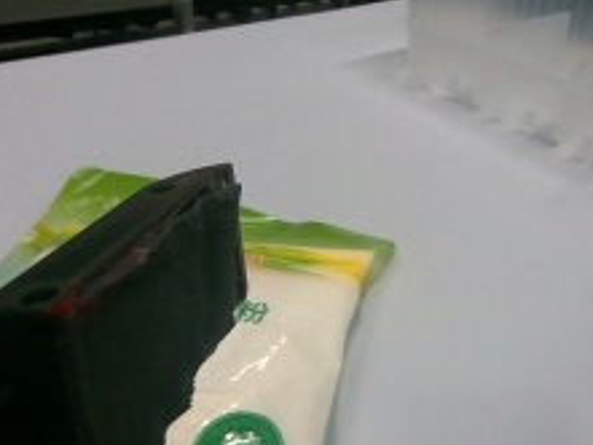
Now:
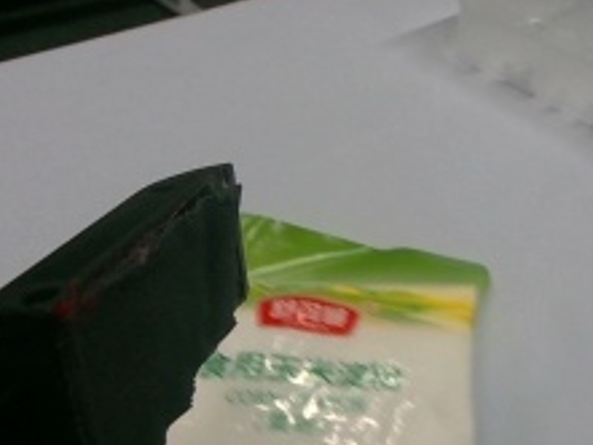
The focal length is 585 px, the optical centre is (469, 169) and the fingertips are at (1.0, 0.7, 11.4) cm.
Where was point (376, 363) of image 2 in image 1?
[248, 300]
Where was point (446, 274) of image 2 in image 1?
[348, 242]
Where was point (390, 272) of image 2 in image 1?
[290, 237]
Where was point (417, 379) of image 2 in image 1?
[287, 317]
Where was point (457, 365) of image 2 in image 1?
[333, 310]
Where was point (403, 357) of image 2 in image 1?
[277, 298]
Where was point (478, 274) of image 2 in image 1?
[382, 245]
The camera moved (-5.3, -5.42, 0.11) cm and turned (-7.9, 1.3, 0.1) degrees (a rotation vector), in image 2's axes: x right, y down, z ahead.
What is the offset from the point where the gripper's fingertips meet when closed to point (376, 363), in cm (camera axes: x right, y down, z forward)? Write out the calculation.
Match in image 1: (248, 300)
Lens distortion: small
Corrected for the turn = (248, 300) rotated by (7.9, -1.3, -0.1) degrees = (238, 218)
Shift in y = 218 − 363 = -145 px
Pixels from centre = 218 − 169 = 49 px
Depth = (focal length × move down − pixels from centre × move ahead) / shift = (585 × (-5.42) − 49 × 0.11) / (-145) = (-3170.7 − 5.39) / (-145) = -3176.09 / (-145) = 21.9 cm
Right of the camera = (x − centre x) × depth / focal length = (376 − 469) × 21.9 / 585 = -3.5 cm
Down from the camera = (y − centre y) × depth / focal length = (363 − 169) × 21.9 / 585 = 7.3 cm
Offset = (right, down, depth) − fingertips = (-3.5, 7.3, 21.9) − (1.0, 0.7, 11.4) = (-4.5, 6.6, 10.5) cm
If I closed now, would that point be between the fingertips? no
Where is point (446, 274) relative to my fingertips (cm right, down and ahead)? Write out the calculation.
Match in image 1: (348, 242)
Lens distortion: small
Corrected for the turn = (348, 242) rotated by (7.9, -1.3, -0.1) degrees = (335, 161)
Shift in y = 161 − 274 = -113 px
Pixels from centre = 161 − 169 = -8 px
Depth = (focal length × move down − pixels from centre × move ahead) / shift = (585 × (-5.42) − (-8) × 0.11) / (-113) = (-3170.7 − (-0.88)) / (-113) = -3169.82 / (-113) = 28.1 cm
Right of the camera = (x − centre x) × depth / focal length = (446 − 469) × 28.1 / 585 = -1.1 cm
Down from the camera = (y − centre y) × depth / focal length = (274 − 169) × 28.1 / 585 = 5.0 cm
Offset = (right, down, depth) − fingertips = (-1.1, 5.0, 28.1) − (1.0, 0.7, 11.4) = (-2.1, 4.3, 16.7) cm
If I closed now, would that point be between the fingertips? no
